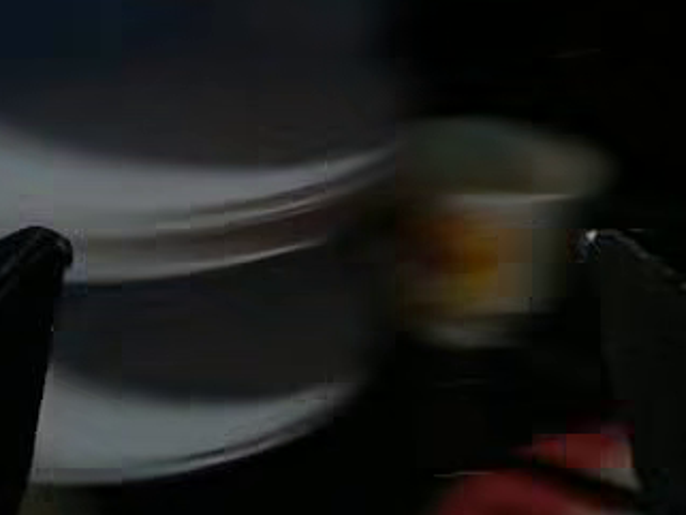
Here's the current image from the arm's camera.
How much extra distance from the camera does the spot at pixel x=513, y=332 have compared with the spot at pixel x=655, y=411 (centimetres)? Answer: 30.9 cm
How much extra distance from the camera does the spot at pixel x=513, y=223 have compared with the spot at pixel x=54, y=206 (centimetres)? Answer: 9.8 cm
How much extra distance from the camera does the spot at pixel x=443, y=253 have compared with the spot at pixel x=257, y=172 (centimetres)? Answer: 8.7 cm
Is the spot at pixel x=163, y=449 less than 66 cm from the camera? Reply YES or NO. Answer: YES
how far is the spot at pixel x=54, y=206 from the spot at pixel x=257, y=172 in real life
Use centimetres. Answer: 6.9 cm
